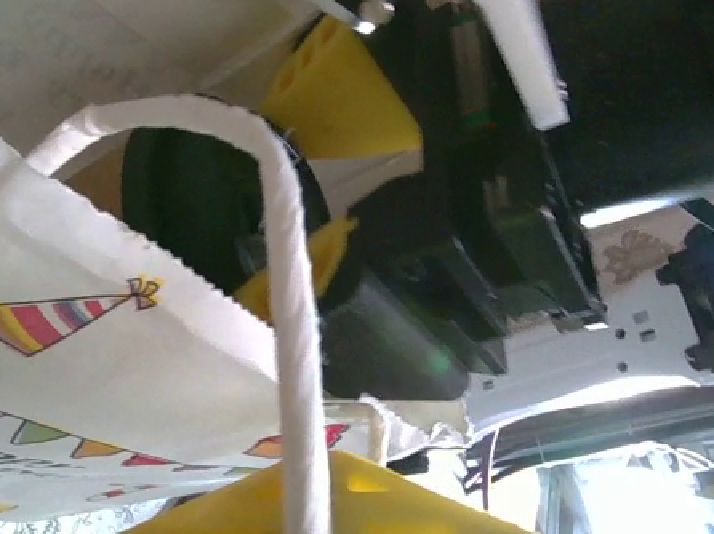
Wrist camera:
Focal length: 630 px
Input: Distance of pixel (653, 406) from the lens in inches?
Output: 30.0 inches.
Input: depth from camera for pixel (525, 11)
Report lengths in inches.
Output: 4.4 inches.
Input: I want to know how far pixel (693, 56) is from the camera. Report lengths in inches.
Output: 5.0 inches.
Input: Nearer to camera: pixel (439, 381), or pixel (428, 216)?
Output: Pixel (428, 216).
